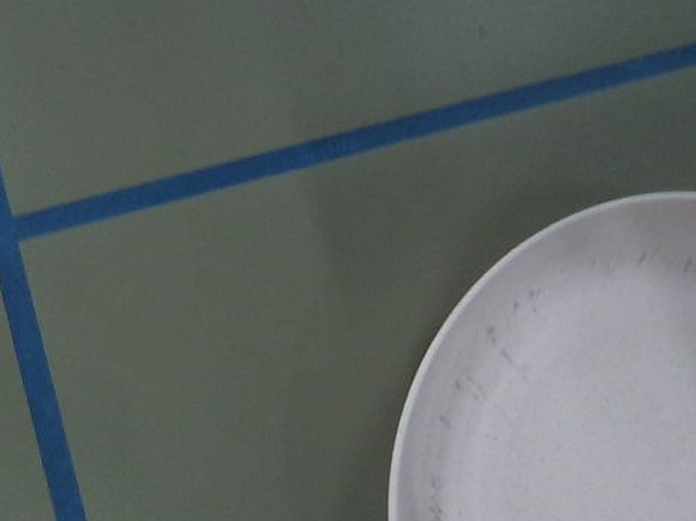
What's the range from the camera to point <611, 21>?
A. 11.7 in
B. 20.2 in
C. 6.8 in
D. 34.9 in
A. 11.7 in

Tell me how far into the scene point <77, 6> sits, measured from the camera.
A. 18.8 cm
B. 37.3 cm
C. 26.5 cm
C. 26.5 cm

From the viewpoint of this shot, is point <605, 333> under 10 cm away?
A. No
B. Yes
A. No

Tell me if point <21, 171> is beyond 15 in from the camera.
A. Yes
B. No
B. No

